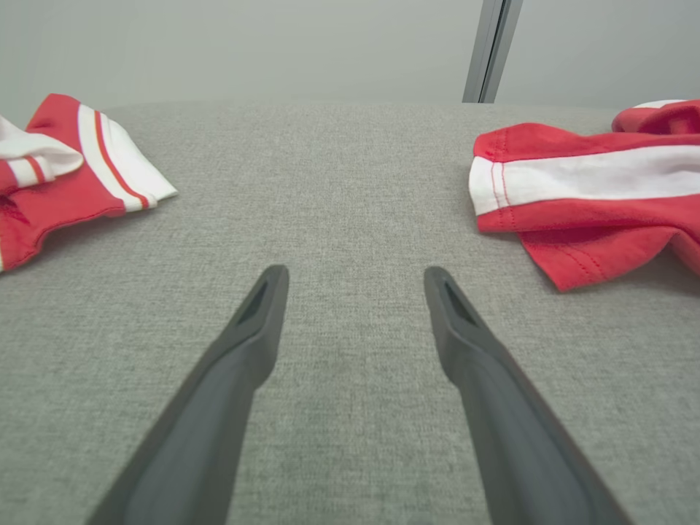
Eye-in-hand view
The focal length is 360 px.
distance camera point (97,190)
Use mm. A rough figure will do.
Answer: 200mm.
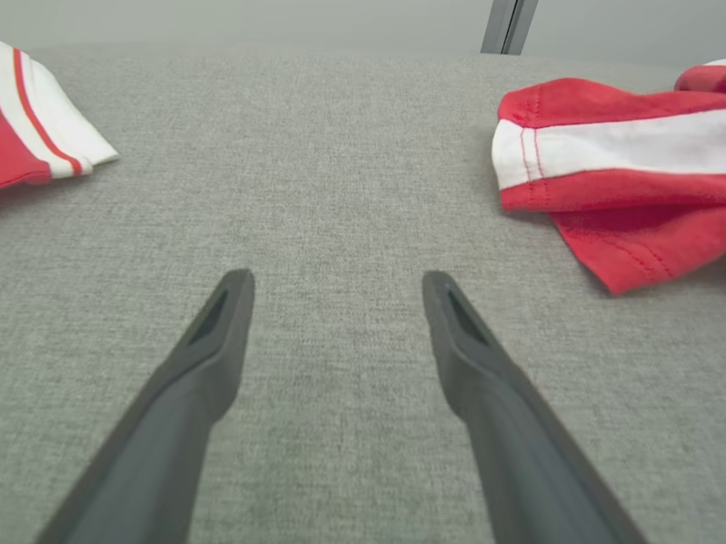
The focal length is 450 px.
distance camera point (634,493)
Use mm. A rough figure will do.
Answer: 119mm.
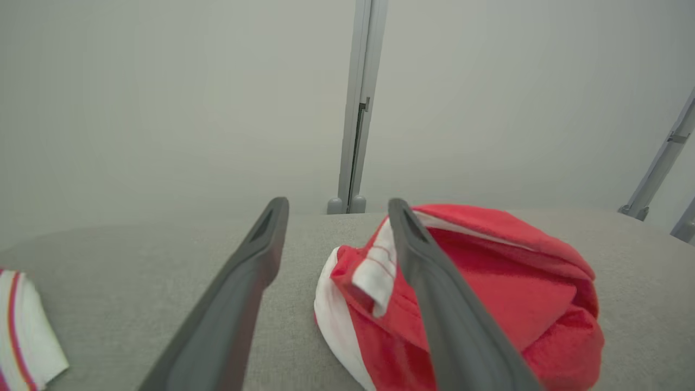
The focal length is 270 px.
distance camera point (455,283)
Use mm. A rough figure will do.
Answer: 68mm.
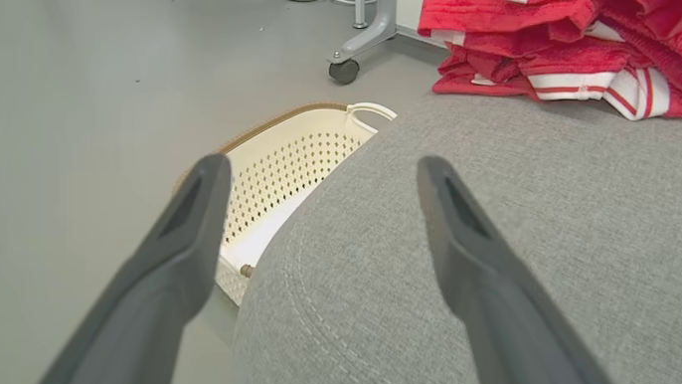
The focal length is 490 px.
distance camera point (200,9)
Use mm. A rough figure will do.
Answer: 1396mm.
